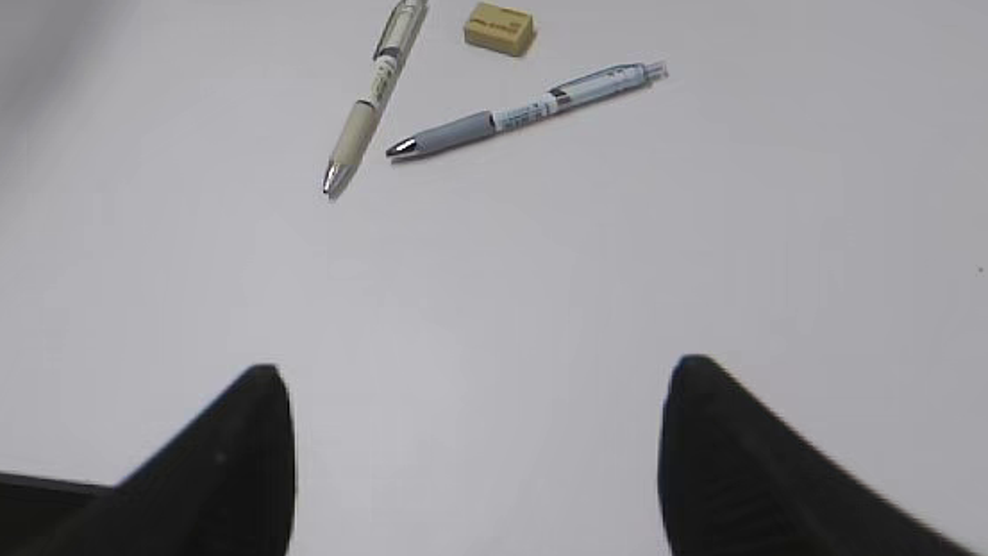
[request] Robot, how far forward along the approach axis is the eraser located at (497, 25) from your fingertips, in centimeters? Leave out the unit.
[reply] 35.6
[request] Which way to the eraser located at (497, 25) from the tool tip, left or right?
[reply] right
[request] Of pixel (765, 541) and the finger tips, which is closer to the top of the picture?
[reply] the finger tips
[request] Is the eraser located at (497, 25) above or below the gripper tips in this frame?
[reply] above
